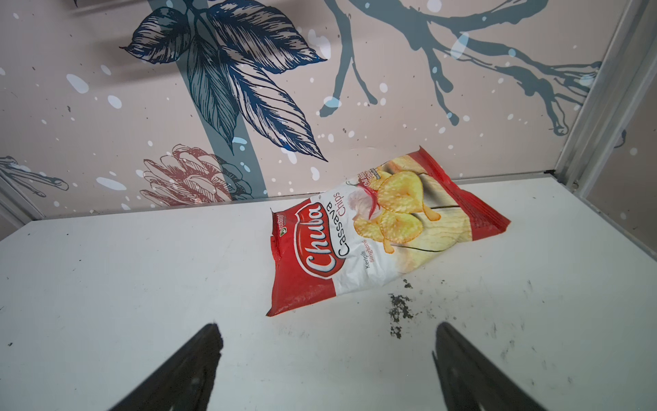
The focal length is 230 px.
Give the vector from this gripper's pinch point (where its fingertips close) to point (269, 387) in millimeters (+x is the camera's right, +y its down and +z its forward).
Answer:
(-54, 115, 124)

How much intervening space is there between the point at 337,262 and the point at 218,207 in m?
0.304

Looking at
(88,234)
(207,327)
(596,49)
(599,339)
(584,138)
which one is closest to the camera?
(207,327)

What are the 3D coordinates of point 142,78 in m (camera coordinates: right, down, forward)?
(-0.326, -0.202, 0.405)

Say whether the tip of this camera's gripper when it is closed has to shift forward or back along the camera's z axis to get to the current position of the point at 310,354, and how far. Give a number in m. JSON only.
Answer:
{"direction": "forward", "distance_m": 0.141}

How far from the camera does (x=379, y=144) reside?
431 mm

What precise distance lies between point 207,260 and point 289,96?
28.7cm

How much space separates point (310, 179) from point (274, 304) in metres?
0.266

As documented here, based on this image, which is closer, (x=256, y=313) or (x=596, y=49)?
(x=256, y=313)

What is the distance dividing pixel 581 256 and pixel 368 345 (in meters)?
0.270

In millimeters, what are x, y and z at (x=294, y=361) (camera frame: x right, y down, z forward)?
(-33, 151, 232)

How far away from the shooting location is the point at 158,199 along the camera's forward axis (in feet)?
1.781

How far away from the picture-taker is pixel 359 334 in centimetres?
24.3

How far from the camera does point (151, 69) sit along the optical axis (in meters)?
0.395

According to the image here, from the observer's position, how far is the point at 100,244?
43.6 cm

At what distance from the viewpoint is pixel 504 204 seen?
352 mm

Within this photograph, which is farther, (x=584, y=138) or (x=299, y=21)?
(x=584, y=138)

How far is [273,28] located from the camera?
350 mm

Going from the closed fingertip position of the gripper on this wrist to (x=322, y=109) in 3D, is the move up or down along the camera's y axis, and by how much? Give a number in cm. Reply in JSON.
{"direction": "up", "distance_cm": 20.3}

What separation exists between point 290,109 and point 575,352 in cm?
45.0

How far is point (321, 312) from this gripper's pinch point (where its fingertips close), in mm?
187

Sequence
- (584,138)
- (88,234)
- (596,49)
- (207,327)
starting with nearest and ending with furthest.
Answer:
(207,327) → (596,49) → (584,138) → (88,234)

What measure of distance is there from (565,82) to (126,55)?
69.9cm

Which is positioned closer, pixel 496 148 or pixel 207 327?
pixel 207 327

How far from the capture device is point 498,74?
35.1cm

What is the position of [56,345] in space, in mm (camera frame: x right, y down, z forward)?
(-339, 168, 288)

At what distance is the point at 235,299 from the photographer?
299 mm
